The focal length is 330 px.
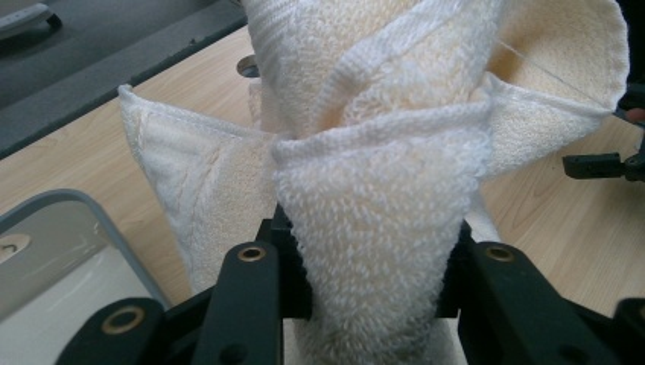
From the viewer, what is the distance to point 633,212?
338 millimetres

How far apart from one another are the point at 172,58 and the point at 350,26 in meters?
1.526

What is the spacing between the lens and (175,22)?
4.972 ft

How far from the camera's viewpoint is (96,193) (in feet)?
1.165

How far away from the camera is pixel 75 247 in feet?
0.974

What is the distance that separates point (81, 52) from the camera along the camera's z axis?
139.8cm

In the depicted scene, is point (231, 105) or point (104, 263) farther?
point (231, 105)

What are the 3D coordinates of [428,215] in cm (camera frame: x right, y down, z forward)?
(2.2, 0.7, 7.0)

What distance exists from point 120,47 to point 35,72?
33.4 centimetres

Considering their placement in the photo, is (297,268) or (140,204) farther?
(140,204)

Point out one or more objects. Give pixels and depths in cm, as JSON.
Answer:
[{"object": "towel", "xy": [373, 228], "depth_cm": 7.1}]

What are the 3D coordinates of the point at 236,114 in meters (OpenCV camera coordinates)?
(-0.108, -0.085, 0.413)

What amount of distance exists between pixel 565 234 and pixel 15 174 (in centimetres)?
59.1

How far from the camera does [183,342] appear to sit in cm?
6.3

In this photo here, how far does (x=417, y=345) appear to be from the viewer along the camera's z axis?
74 mm

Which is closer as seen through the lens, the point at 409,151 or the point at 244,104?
the point at 409,151

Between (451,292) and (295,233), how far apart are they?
0.129ft

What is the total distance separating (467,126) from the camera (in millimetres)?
73
